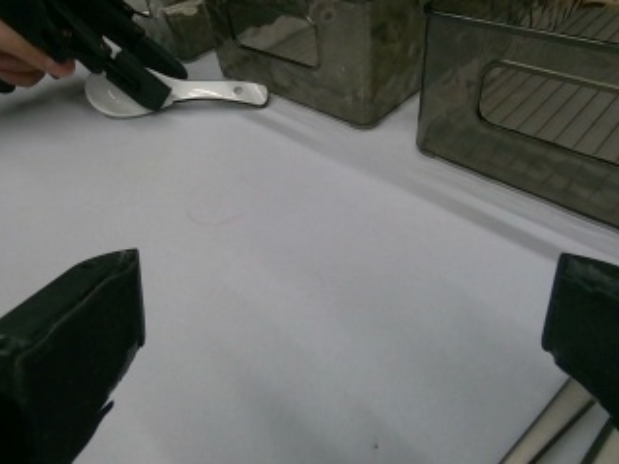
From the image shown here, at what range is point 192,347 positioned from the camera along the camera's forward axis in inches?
6.69

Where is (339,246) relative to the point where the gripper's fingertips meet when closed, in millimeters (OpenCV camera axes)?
(8, 0, 86)

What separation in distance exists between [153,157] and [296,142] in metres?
0.092

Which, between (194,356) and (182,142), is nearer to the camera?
(194,356)

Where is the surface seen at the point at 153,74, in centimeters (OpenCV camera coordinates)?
(-10.6, -10.7, 28.2)

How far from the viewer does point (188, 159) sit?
26.1 centimetres

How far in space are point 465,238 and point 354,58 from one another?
114 mm

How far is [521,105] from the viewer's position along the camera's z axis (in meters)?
0.256

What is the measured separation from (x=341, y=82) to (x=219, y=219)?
0.108 metres

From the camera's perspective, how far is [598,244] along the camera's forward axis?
0.597ft

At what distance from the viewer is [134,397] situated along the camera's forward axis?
0.158 m

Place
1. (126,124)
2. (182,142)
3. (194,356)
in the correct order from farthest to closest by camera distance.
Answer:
(126,124), (182,142), (194,356)

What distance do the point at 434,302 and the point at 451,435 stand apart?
0.051 m

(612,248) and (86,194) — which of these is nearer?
(612,248)

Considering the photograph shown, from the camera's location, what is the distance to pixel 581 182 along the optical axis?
184mm

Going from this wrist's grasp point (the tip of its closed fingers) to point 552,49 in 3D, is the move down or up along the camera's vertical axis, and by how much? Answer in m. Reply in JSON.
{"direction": "up", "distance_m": 0.075}

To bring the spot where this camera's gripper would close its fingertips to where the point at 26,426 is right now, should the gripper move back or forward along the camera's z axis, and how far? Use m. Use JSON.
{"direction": "back", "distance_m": 0.059}

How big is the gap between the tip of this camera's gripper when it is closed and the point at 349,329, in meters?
0.065

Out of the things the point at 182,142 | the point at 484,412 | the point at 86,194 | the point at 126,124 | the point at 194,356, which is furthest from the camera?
the point at 126,124

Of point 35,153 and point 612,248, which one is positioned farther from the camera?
point 35,153

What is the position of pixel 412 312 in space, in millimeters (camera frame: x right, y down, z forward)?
(41, 32, 170)

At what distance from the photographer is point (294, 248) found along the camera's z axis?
0.200 metres

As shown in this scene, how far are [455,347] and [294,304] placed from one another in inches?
2.57

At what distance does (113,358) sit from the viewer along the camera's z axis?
73 mm

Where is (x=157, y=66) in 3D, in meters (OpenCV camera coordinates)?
(-0.113, -0.123, 0.309)

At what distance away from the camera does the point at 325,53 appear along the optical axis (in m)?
0.240
